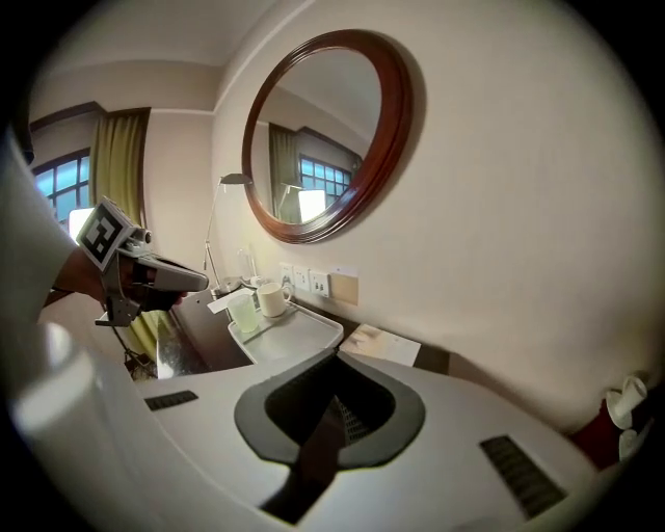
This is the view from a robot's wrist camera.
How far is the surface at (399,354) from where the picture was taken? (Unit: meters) 0.326
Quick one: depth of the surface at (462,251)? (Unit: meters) 0.267
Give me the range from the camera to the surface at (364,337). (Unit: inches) 15.6
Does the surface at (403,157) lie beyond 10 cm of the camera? yes
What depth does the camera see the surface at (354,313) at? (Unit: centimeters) 49.1
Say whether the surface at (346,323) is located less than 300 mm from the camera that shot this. no
